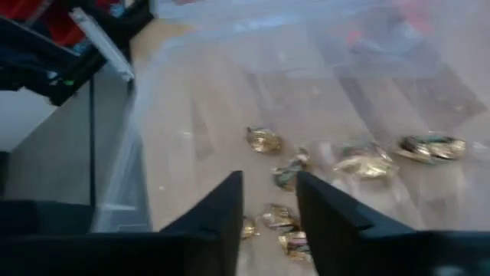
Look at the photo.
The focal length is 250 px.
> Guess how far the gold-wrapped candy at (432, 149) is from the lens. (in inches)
8.5
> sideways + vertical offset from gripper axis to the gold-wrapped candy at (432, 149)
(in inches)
right by 5.9, then down by 1.2
